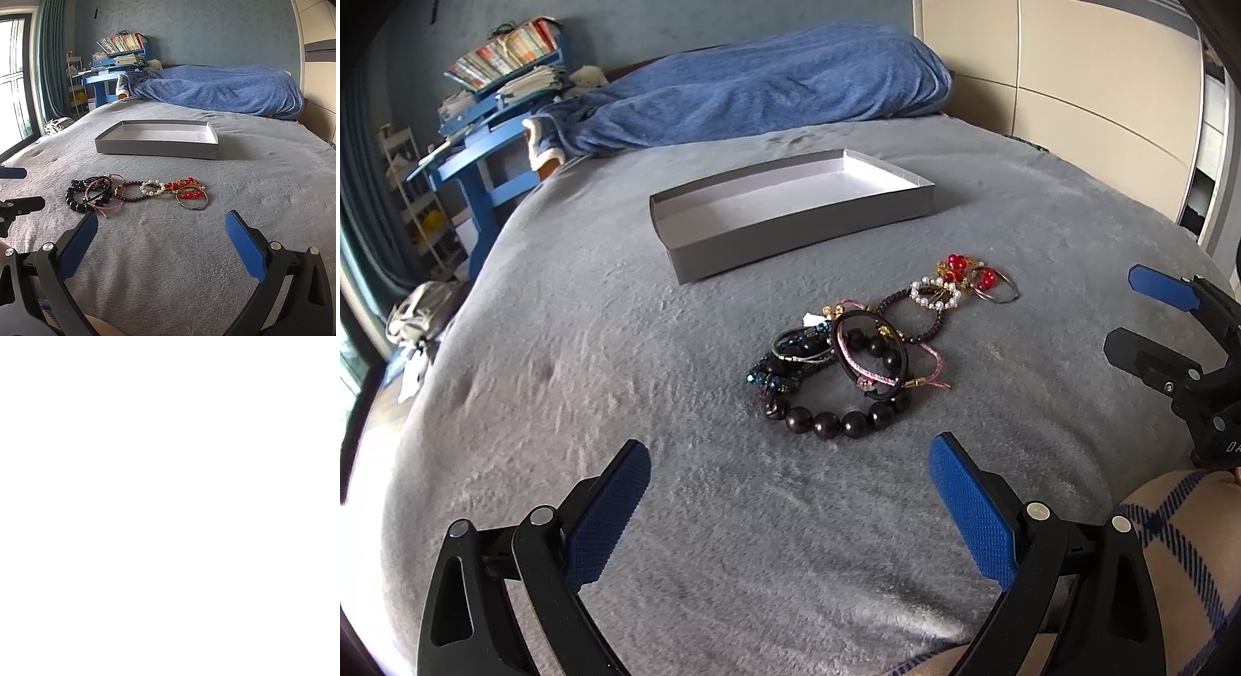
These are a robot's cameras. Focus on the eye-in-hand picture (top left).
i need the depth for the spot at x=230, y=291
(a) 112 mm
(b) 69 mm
a
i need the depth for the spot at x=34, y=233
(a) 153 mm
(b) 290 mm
a
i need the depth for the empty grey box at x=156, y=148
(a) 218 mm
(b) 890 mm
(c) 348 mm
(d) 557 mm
c
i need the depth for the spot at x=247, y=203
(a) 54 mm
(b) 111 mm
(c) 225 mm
c
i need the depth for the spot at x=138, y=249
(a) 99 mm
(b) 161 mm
b
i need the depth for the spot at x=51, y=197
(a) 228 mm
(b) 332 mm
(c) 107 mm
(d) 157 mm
a
